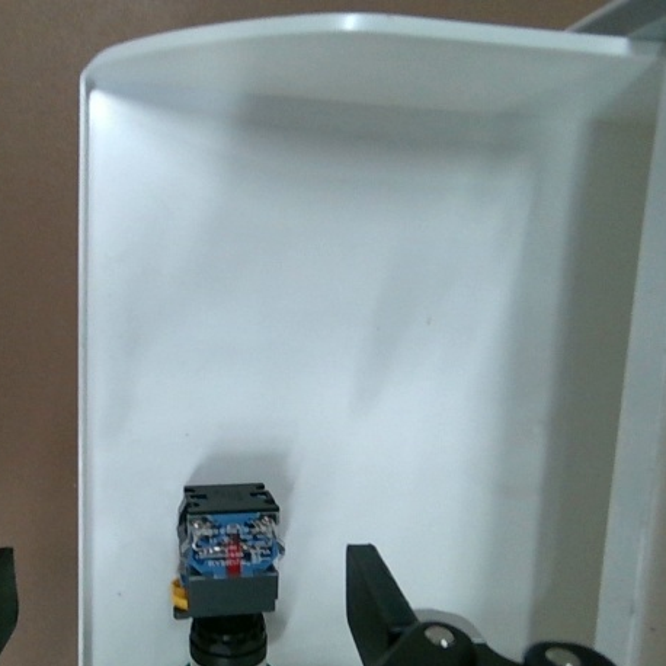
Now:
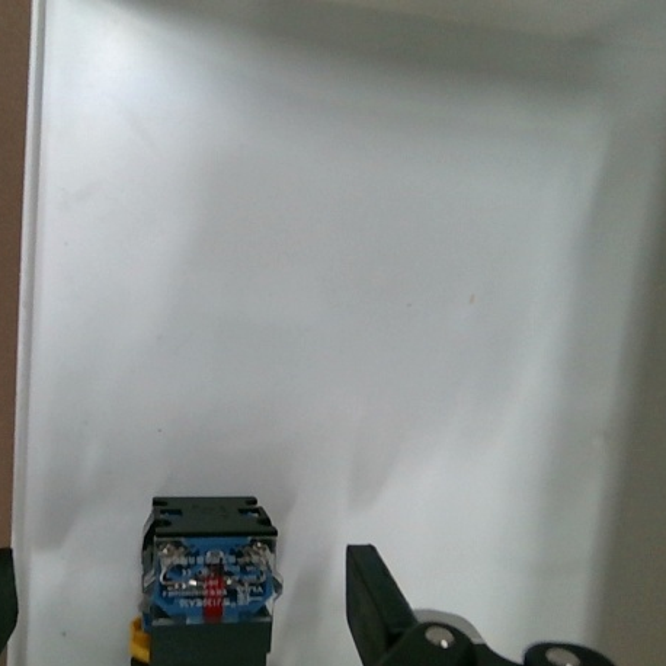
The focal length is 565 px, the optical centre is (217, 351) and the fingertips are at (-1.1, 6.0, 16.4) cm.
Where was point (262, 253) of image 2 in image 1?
[261, 295]
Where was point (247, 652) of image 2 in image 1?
[261, 599]
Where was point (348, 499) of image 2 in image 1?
[337, 479]
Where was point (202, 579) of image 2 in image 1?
[224, 545]
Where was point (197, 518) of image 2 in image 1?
[218, 500]
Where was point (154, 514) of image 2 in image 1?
[186, 498]
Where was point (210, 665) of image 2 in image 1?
[233, 609]
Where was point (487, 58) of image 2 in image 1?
[431, 133]
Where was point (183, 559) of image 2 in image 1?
[209, 531]
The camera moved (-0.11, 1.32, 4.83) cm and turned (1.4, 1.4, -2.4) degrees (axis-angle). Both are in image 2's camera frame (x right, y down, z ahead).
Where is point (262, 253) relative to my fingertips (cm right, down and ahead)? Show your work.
Match in image 1: (261, 295)
Lens distortion: small
Corrected for the turn = (261, 295) rotated by (-1.4, -1.4, 2.4) degrees = (249, 311)
Disparity in y = 311 − 253 = 58 px
Pixels from centre = 311 − 351 = -40 px
Depth = (focal length × move down − pixels from centre × move ahead) ÷ disparity = (565 × 1.32 − (-40) × 4.83) ÷ 58 = (745.8 − (-193.2)) ÷ 58 = 939 ÷ 58 = 16.2 cm
Right of the camera = (x − centre x) × depth ÷ focal length = (262 − 217) × 16.2 ÷ 565 = 1.3 cm
Down from the camera = (y − centre y) × depth ÷ focal length = (253 − 351) × 16.2 ÷ 565 = -2.8 cm
Offset = (right, down, depth) − fingertips = (1.3, -2.8, 16.2) − (-1.1, 6.0, 16.4) = (2.4, -8.8, -0.2) cm
If I closed now, would that point be between the fingertips? no
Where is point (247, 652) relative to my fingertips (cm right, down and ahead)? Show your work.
Match in image 1: (261, 599)
Lens distortion: small
Corrected for the turn = (261, 599) rotated by (-1.4, -1.4, 2.4) degrees = (237, 617)
Disparity in y = 617 − 652 = -35 px
Pixels from centre = 617 − 351 = 266 px
Depth = (focal length × move down − pixels from centre × move ahead) ÷ disparity = (565 × 1.32 − 266 × 4.83) ÷ (-35) = (745.8 − 1284.78) ÷ (-35) = -538.98 ÷ (-35) = 15.4 cm
Right of the camera = (x − centre x) × depth ÷ focal length = (247 − 217) × 15.4 ÷ 565 = 0.8 cm
Down from the camera = (y − centre y) × depth ÷ focal length = (652 − 351) × 15.4 ÷ 565 = 8.2 cm
Offset = (right, down, depth) − fingertips = (0.8, 8.2, 15.4) − (-1.1, 6.0, 16.4) = (1.9, 2.2, -1.0) cm
If I closed now, would that point be between the fingertips? no
